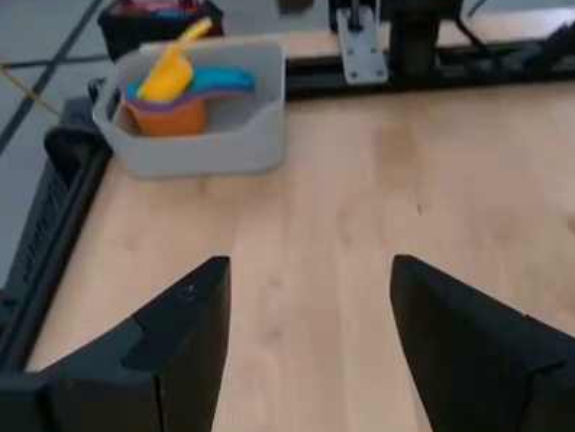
* **less depth (the point at <332, 19> vs the point at <116, 305>):** the point at <116, 305>
* **the point at <257, 81> vs the point at <371, 283> nearer camera:** the point at <371, 283>
* **estimated 3D distance, the point at <77, 52> to the point at <332, 19>:** 2.232 m
* **estimated depth of the point at <77, 52>:** 2.453 m
* **measured depth of the point at <371, 213>:** 0.446 m
* **depth reading for the point at <81, 352>:** 0.063 m
* **distance from the point at <81, 352> to the point at <371, 283>:** 0.349 m
